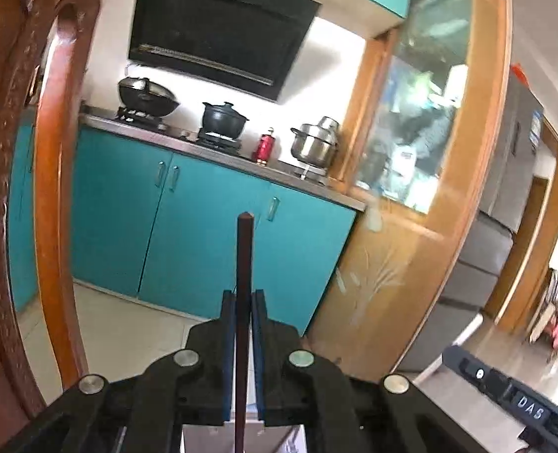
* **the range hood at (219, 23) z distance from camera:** 1.25 m
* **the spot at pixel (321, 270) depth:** 1.42 m
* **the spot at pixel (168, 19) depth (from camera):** 1.21 m
